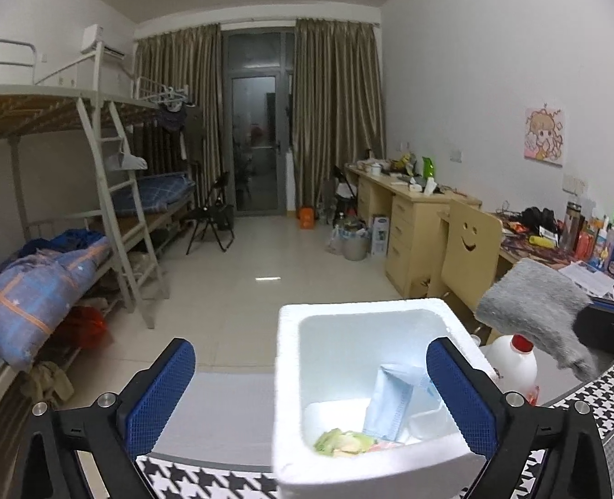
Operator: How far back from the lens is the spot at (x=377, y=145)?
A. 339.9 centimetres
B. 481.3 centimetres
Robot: A
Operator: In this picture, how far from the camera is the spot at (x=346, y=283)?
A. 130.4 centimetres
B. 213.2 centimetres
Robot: B
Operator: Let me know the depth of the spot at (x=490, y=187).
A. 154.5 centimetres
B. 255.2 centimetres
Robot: A
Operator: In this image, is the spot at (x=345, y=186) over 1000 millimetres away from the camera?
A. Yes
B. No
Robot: A
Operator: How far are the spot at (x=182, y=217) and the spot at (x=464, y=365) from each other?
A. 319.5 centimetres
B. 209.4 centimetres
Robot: A
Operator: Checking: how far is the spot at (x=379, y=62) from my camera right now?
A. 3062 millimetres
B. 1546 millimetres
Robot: A
